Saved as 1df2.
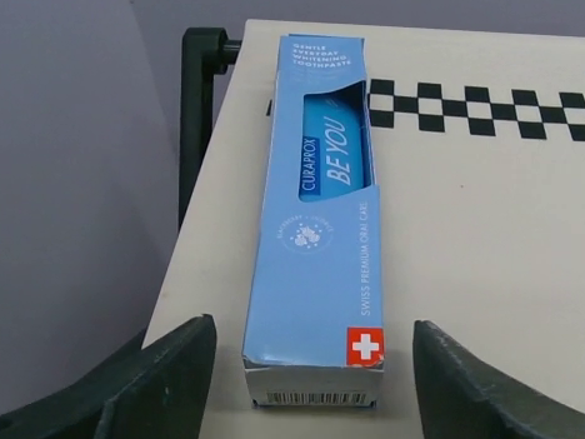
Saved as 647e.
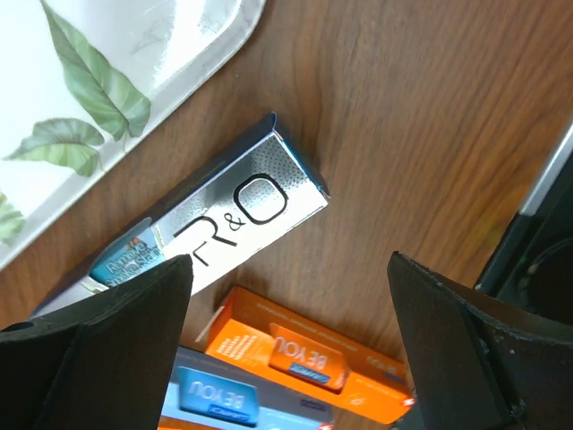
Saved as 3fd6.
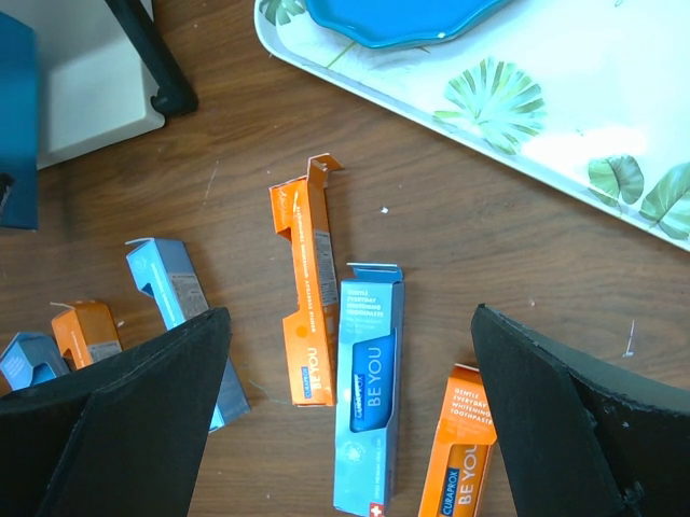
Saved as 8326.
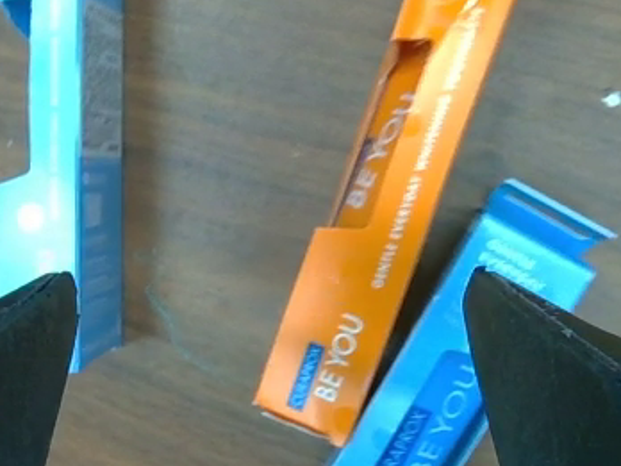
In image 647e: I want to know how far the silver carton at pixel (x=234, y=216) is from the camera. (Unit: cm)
17.8 cm.
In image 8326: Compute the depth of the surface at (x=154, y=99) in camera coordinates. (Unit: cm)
26.1 cm.
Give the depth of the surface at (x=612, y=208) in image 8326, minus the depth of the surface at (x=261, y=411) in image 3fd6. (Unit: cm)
-11.0 cm.
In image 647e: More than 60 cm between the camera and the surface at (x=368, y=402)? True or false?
False.
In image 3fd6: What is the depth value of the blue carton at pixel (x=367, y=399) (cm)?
28.9 cm.
